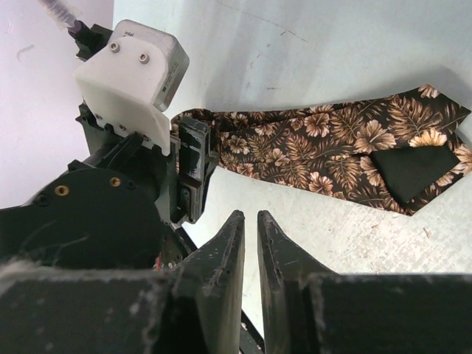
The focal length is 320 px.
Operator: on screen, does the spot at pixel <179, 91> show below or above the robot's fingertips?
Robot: above
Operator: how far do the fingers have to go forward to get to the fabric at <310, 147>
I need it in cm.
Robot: 10
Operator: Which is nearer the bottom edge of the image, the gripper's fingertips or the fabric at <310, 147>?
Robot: the gripper's fingertips
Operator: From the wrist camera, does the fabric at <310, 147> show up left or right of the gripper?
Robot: right
